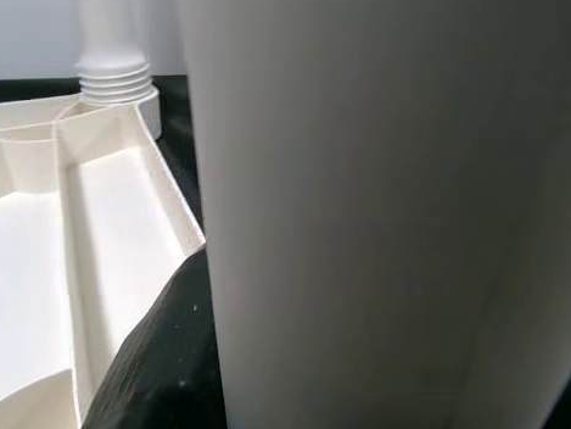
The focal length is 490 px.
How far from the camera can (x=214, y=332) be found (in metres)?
0.062

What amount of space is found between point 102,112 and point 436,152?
1.364 feet

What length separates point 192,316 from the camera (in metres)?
0.065

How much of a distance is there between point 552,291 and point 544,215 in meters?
0.010

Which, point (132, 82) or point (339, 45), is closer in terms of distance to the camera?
point (339, 45)

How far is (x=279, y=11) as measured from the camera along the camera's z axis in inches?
1.82

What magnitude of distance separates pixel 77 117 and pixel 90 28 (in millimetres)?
87

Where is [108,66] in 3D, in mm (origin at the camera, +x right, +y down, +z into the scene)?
(-158, -133, 443)

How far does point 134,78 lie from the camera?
453mm

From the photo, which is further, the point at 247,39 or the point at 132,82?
the point at 132,82

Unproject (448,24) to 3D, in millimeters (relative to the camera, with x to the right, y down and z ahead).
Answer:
(14, -17, 42)

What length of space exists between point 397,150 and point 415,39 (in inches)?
0.41

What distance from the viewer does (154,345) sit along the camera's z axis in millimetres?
62

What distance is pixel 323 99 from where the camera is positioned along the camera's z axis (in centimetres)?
4.7

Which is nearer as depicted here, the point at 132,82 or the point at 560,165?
the point at 560,165

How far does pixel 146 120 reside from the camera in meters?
0.457

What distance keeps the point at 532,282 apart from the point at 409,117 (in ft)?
0.075

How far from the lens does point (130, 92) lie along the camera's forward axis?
0.456 m

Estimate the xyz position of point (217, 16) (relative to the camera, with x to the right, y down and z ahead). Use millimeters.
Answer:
(-7, -20, 50)

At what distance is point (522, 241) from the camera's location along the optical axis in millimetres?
50
